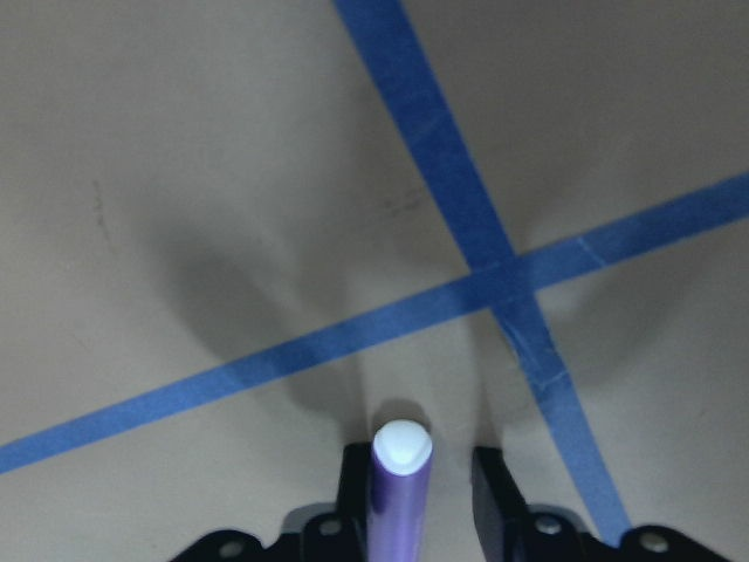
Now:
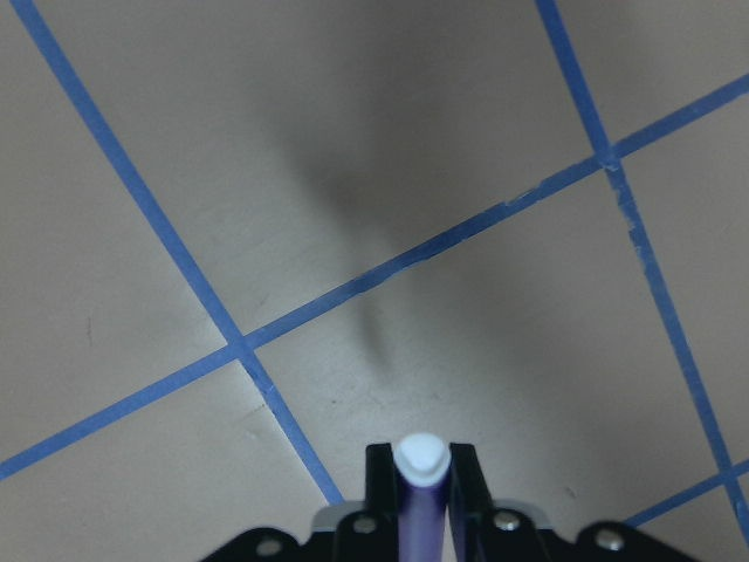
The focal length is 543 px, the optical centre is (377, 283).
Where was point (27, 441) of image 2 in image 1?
[17, 428]
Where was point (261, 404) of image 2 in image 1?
[522, 404]
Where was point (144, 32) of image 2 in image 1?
out of view
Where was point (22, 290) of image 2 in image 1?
out of view
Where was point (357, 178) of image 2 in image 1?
out of view
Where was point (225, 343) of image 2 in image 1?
[461, 270]
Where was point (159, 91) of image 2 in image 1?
out of view
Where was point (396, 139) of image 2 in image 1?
out of view
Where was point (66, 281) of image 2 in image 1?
[8, 72]
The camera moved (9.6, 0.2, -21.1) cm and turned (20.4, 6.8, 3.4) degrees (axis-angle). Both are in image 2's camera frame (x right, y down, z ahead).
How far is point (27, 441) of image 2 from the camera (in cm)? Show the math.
In image 1: (17, 428)
Lens distortion: small
Corrected for the turn = (17, 428) rotated by (-20.4, -6.8, -3.4) degrees = (-156, 733)
Shift in y = 733 - 441 = 292 px
Pixels from centre = 733 - 283 = 450 px
Depth = (focal length · move down - pixels from centre · move ahead) / shift = (543 · 0.2 - 450 · (-21.1)) / 292 = (108.6 - (-9495)) / 292 = 9603.6 / 292 = 32.9 cm
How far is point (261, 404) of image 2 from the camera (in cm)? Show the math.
In image 1: (522, 404)
Lens distortion: small
Corrected for the turn = (522, 404) rotated by (-20.4, -6.8, -3.4) degrees = (485, 619)
Shift in x = 485 - 261 = 224 px
Pixels from centre = 485 - 377 = 108 px
Depth = (focal length · move right - pixels from centre · move ahead) / shift = (543 · 9.6 - 108 · (-21.1)) / 224 = (5212.8 - (-2278.8)) / 224 = 7491.6 / 224 = 33.4 cm
